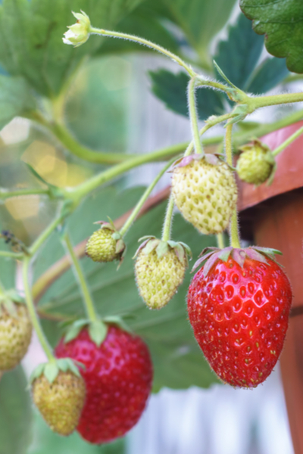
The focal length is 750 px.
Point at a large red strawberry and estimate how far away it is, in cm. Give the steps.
Location: (241, 312)
Endpoints: (238, 249), (242, 385)
Size in pixels = √((242 − 238)² + (385 − 249)²) = 136 px
Real size ≈ 4.0 cm
Distance = focal length × real size / size in pixels = 750 × 4.0 / 136 = 22.1 cm
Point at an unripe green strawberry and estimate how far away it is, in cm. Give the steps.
Location: (204, 192)
Endpoints: (193, 154), (217, 232)
Size in pixels = √((217 − 193)² + (232 − 154)²) = 82 px
Real size ≈ 2.1 cm
Distance = focal length × real size / size in pixels = 750 × 2.1 / 82 = 19.2 cm
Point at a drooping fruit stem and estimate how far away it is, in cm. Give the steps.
Location: (234, 213)
Endpoints: (228, 125), (235, 247)
Size in pixels = √((235 − 228)² + (247 − 125)²) = 122 px
Real size ≈ 3.7 cm
Distance = focal length × real size / size in pixels = 750 × 3.7 / 122 = 22.7 cm
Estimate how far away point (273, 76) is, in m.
0.302
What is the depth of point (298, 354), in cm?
24.8
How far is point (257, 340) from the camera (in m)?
0.215
